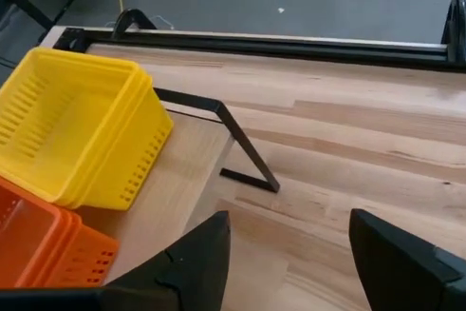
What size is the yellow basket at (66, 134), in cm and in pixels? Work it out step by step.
True size ~ 15.8 cm
Edges: (3, 84), (151, 165)
Size in the image = sqrt((151 - 3)**2 + (165 - 84)**2) = 169 px
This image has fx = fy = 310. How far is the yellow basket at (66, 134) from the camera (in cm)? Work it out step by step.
Depth = focal length * true size / size in the image = 310 * 15.8 / 169 = 29.0 cm
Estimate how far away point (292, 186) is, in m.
0.39
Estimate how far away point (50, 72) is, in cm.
30.6
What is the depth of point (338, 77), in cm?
43.1
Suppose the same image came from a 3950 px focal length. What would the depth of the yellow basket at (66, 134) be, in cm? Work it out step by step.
Depth = focal length * true size / size in the image = 3950 * 15.8 / 169 = 369.3 cm
